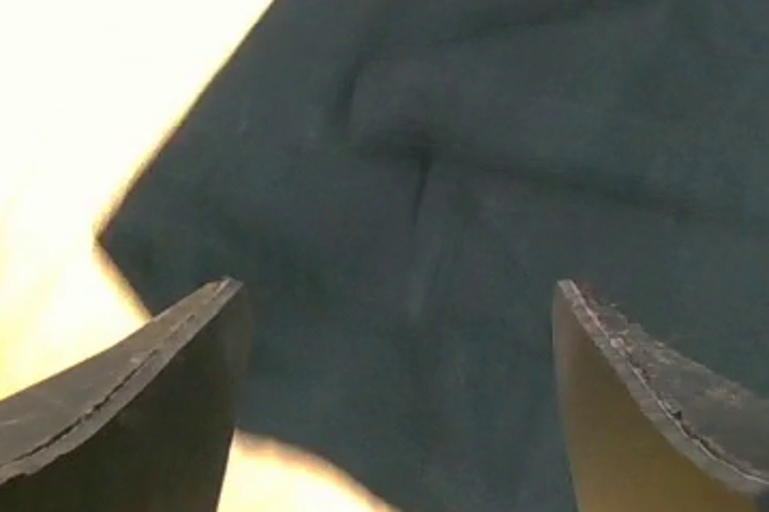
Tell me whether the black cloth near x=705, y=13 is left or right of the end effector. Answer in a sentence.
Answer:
Relative to the gripper, the black cloth is on the right.
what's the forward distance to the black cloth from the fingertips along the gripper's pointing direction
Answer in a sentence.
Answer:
The forward distance from the fingertips along the gripper's pointing direction to the black cloth is 4.4 in.
